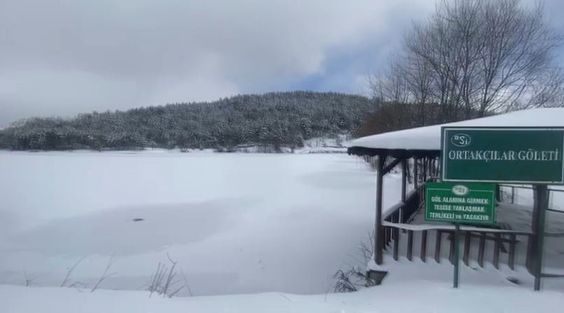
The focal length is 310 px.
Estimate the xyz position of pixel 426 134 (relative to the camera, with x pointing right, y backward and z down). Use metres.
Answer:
(2.02, -4.28, -0.30)

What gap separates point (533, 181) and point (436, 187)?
1.00 m

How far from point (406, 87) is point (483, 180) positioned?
14.6m

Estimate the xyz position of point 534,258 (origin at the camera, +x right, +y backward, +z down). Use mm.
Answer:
(3350, -4051, 1346)

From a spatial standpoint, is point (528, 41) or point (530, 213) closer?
point (530, 213)

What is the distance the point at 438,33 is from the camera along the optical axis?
12680mm

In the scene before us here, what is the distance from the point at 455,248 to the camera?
3.71m

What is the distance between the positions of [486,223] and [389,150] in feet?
5.74

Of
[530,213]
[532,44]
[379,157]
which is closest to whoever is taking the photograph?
[379,157]

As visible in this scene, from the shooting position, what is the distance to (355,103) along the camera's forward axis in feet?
103

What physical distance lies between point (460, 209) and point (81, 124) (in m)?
92.9

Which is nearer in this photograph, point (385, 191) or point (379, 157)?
point (379, 157)

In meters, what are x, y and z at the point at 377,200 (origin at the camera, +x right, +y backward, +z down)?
(1.68, -5.39, 0.78)

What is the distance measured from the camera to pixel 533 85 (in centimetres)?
1160

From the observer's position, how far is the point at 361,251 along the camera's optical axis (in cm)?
752

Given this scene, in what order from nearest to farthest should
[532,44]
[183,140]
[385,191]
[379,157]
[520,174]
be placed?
1. [520,174]
2. [379,157]
3. [532,44]
4. [385,191]
5. [183,140]

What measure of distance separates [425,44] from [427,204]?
39.2 feet

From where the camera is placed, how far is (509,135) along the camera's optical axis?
350cm

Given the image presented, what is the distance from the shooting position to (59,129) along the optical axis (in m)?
70.1

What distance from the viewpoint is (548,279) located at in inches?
163

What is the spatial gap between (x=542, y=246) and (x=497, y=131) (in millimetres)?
1538

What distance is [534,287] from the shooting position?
3783mm

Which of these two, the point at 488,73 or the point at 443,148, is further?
the point at 488,73
